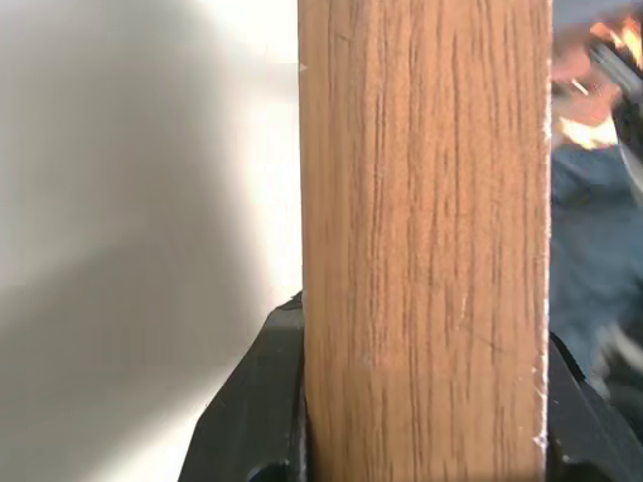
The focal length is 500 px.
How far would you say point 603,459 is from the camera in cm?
5.2

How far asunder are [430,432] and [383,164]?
0.031 meters

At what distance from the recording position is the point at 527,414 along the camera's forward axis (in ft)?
0.179

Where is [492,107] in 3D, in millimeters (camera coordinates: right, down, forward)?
(19, -15, 56)

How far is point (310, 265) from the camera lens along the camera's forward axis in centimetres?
6.1

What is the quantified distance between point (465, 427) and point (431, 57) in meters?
0.042

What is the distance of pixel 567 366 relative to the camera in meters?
0.076

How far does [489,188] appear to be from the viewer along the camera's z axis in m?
0.056

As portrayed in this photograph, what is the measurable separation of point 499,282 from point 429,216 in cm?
1.1

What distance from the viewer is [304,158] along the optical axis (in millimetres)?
61

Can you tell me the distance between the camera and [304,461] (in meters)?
0.058

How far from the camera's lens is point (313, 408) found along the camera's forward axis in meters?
0.060

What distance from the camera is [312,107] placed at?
6.0 cm

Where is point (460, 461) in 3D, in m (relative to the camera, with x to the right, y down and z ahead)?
(0.016, 0.025, 0.055)

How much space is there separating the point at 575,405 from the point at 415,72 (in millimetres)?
46

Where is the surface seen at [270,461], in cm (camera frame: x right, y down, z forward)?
(-0.6, 2.4, 5.3)

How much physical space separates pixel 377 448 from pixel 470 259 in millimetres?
24
